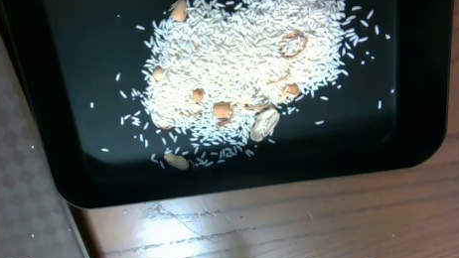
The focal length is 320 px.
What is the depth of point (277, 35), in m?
0.230
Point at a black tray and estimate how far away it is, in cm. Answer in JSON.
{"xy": [413, 143], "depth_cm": 22.9}
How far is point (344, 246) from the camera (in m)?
0.281
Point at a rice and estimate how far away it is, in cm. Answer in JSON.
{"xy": [243, 74], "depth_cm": 23.9}
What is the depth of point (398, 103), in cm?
23.9
